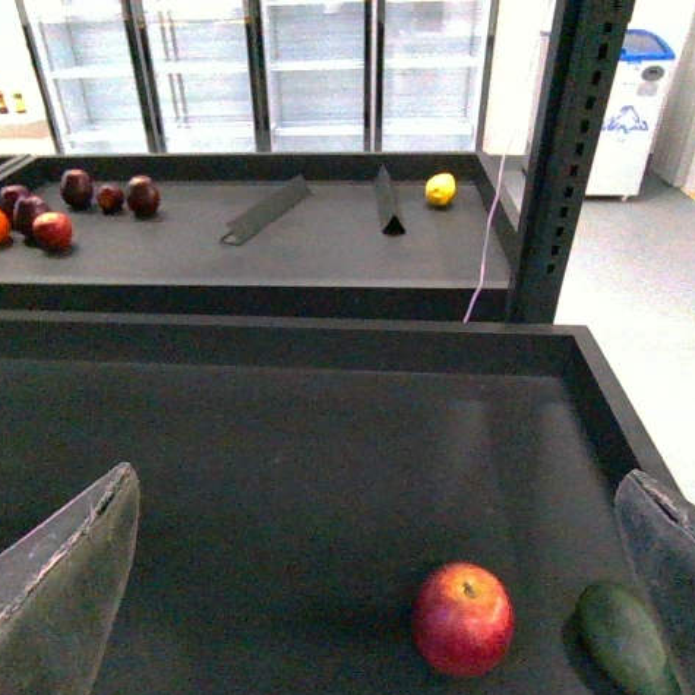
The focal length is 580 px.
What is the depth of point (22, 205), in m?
1.230
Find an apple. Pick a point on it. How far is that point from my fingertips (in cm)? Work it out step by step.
Where the fingertips would meet: pixel (374, 489), depth ~ 10.0 cm
Apple: pixel (464, 615), depth ~ 44.7 cm
Ahead = object depth - fingertip depth = 44.7 - 10.0 = 34.7 cm
Right of the fingertips ~ 9.6 cm
Down from the fingertips ~ 17.6 cm
Total distance = sqrt(ahead**2 + right**2 + down**2) = sqrt(34.7**2 + 9.6**2 + 17.6**2) = 40.1 cm
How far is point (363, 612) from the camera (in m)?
0.512
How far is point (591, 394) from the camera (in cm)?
70.0
